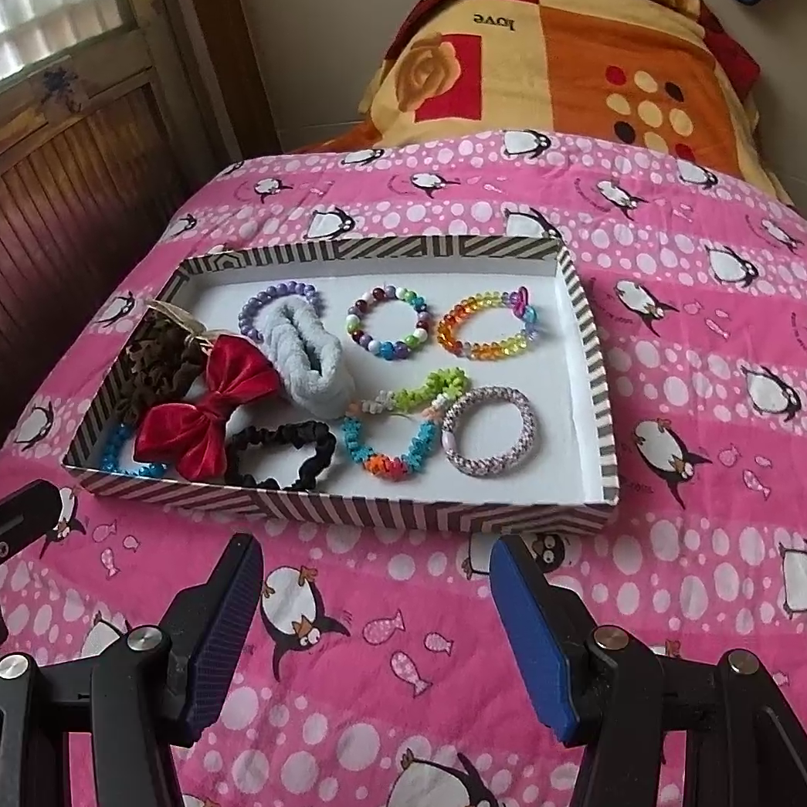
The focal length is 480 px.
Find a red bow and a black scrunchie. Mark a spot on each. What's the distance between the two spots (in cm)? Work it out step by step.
Red bow: at (186, 431), depth ≈ 28.2 cm
Black scrunchie: at (297, 435), depth ≈ 28.3 cm
Gap in the image plane ≈ 7.1 cm
Depth gap = 28.3 - 28.2 = 0.1 cm
Straight-line distance = √(gap in the image plane² + depth gap²) = √(7.1² + 0.1²) = 7.1 cm
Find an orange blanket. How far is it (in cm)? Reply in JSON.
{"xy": [598, 51], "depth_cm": 41.3}
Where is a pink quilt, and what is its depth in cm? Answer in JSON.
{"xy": [765, 529], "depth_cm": 20.2}
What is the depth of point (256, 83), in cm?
69.3
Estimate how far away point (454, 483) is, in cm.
25.8
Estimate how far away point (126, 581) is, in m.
0.250
